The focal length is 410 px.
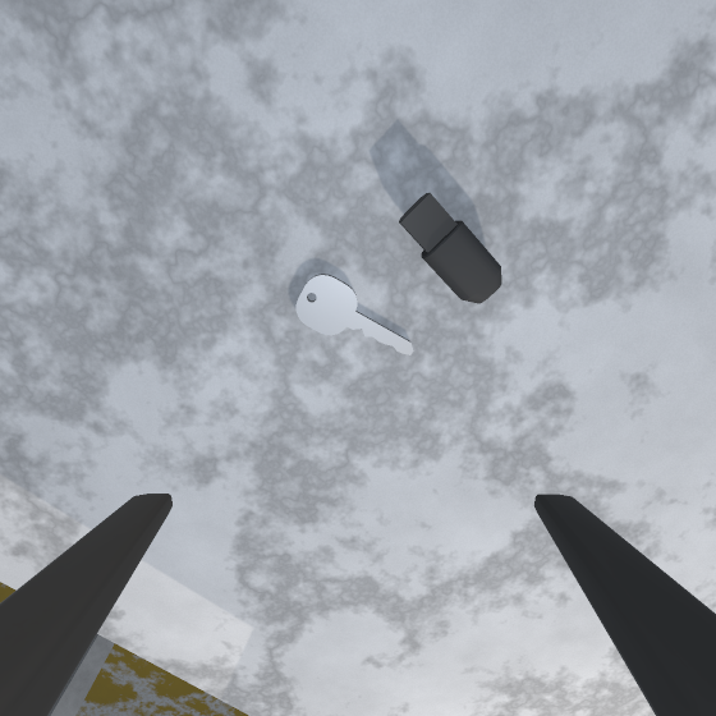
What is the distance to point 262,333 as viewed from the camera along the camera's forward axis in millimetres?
180

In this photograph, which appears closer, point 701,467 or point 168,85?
point 168,85

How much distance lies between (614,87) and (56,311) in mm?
239

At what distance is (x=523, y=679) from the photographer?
0.261m

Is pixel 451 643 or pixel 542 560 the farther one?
pixel 451 643

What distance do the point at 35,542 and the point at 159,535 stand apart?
65 mm

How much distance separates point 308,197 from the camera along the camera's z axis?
0.162 metres

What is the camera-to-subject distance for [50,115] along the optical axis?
0.150 meters

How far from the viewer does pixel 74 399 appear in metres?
0.189

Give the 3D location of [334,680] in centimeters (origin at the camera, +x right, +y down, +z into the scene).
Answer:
(-1.5, 20.3, 25.7)

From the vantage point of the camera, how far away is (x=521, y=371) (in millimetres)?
189

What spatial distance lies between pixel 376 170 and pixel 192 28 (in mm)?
79

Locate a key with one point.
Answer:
(342, 312)

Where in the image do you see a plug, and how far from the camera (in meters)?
(453, 251), 0.154 meters

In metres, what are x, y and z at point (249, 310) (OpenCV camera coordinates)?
(-0.047, -0.021, 0.177)

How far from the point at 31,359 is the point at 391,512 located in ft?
0.605

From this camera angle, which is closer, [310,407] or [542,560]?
[310,407]

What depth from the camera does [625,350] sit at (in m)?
0.187

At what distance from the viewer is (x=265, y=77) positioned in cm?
14.8
